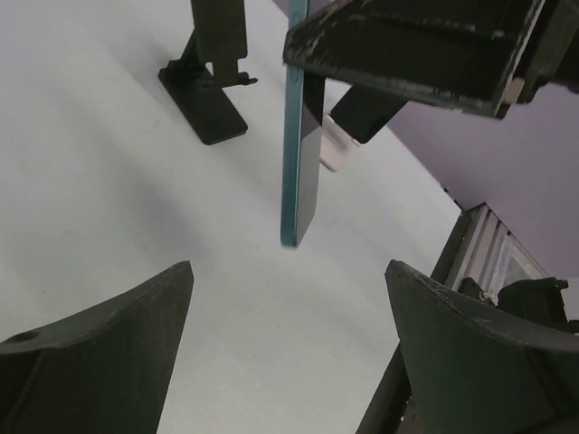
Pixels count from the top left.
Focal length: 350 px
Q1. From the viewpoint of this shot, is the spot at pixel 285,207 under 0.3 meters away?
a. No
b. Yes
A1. b

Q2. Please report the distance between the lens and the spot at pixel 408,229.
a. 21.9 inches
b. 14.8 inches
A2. a

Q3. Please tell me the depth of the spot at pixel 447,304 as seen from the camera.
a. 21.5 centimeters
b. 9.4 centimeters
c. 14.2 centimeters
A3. b

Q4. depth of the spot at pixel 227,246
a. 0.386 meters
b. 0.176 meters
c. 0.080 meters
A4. a

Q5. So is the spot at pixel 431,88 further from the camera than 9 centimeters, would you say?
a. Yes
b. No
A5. a

